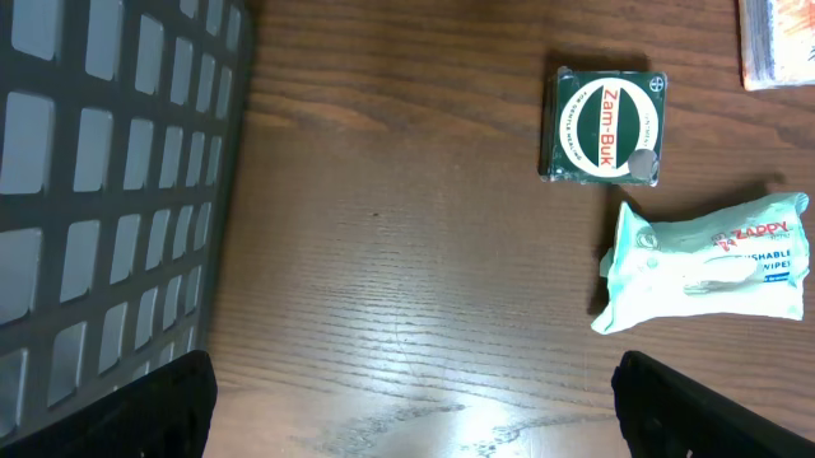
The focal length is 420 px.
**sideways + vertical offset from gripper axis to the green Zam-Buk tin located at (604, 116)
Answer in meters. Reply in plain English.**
The in-plane displacement from the gripper axis to the green Zam-Buk tin located at (604, 116) amounts to 0.110 meters to the right and 0.028 meters up.

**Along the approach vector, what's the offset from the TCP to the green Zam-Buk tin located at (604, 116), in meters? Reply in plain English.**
The approach-axis offset between the TCP and the green Zam-Buk tin is 0.166 meters.

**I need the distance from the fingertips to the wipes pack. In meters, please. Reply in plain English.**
The distance from the fingertips to the wipes pack is 0.215 meters.

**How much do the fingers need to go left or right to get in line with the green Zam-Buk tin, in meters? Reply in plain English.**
Seen from the wrist camera, the green Zam-Buk tin is offset from the fingertips by 0.110 meters to the right.

